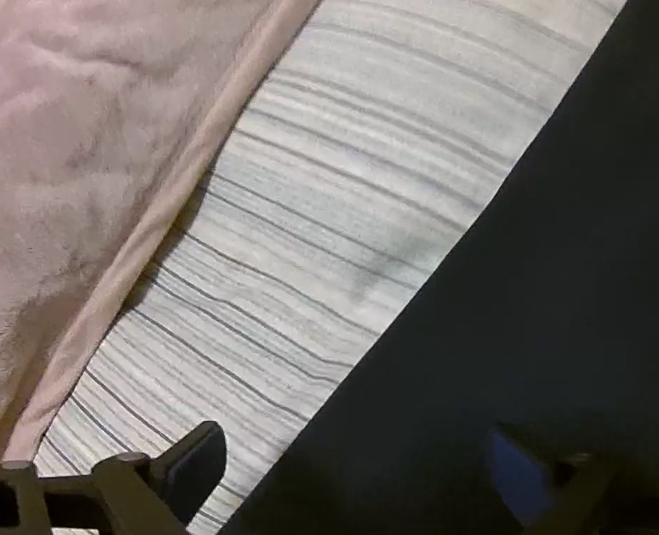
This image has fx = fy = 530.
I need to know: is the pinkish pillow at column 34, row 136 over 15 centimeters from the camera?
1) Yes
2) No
1
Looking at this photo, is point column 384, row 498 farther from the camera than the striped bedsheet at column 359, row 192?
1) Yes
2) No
2
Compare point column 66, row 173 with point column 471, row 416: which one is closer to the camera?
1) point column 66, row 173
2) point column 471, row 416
2
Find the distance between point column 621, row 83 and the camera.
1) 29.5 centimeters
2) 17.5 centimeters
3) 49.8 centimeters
2
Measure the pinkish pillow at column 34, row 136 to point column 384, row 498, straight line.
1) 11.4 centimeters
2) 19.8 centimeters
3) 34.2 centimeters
2
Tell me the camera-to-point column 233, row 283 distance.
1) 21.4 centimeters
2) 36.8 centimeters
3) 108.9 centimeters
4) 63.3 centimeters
1
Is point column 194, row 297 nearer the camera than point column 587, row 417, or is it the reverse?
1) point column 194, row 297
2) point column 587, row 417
2
